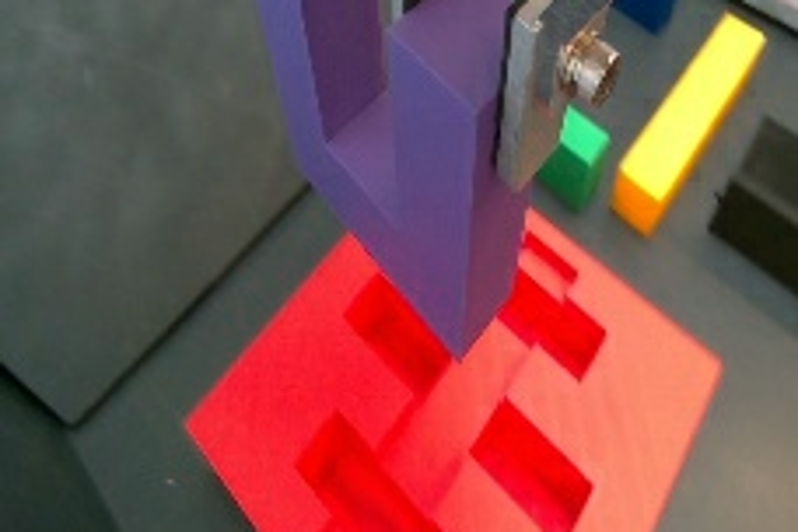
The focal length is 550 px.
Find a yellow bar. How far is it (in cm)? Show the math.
Position in the image: (691, 120)
Endpoints: (623, 219), (746, 23)
Apparent size = √((746 - 623)² + (219 - 23)²) = 231 px
Real size ≈ 20.2 cm
Depth = focal length · real size / apparent size = 550 · 20.2 / 231 = 48.1 cm
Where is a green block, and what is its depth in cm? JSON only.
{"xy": [579, 148], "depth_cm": 42.8}
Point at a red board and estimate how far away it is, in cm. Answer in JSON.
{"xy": [614, 516], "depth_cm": 29.3}
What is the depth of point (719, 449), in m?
0.36
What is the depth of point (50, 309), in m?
0.36
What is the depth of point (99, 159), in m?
0.38
